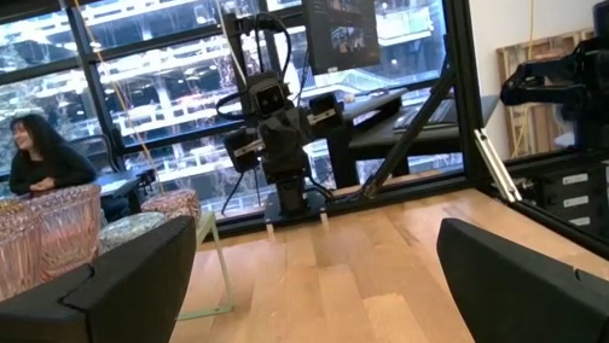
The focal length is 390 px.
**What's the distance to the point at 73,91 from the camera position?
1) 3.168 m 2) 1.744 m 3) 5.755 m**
1)

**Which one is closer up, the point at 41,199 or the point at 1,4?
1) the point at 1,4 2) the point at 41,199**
2)

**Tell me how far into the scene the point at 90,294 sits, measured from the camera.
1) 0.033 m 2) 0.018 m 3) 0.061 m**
3)

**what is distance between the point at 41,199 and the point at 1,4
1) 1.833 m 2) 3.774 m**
2)

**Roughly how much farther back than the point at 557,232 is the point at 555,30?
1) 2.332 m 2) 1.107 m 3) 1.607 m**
1)

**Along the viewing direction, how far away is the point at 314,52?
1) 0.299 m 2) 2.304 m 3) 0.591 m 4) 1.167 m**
4)

